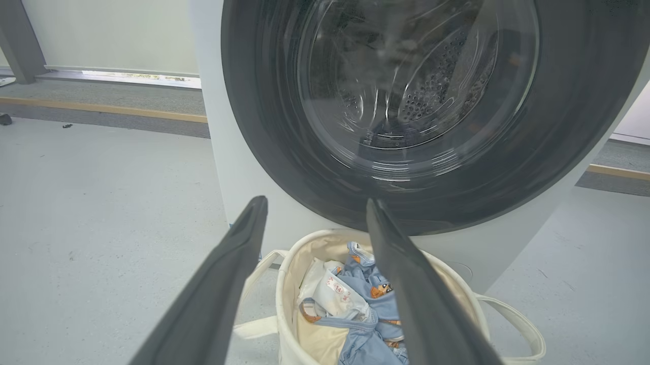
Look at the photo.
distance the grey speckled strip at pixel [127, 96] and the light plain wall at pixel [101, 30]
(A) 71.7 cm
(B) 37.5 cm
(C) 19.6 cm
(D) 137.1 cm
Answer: B
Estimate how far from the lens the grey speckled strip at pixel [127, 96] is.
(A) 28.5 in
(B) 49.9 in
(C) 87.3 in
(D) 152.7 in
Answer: B
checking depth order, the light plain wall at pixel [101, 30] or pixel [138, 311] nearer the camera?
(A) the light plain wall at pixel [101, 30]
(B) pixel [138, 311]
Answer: B
